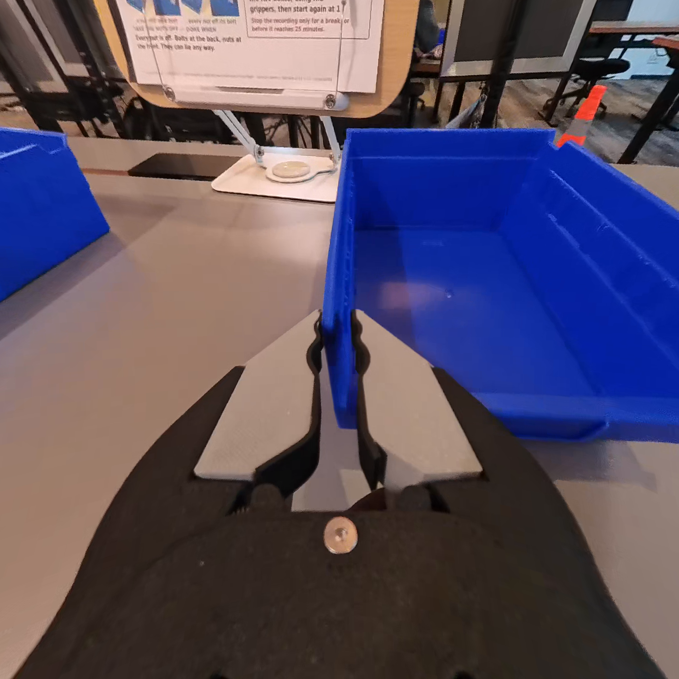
* **real distance the empty blue bin at (477, 294) to the spot at pixel (88, 386):** 345 mm
* **farther from lens, the empty blue bin at (477, 294) or the spot at pixel (88, 386):** the empty blue bin at (477, 294)
* **the spot at pixel (609, 465) depth (from camera):** 180 mm
* **the spot at pixel (633, 123) observed depth:** 3190 mm
* **sensor-to-spot at pixel (607, 428) distance:** 133 mm
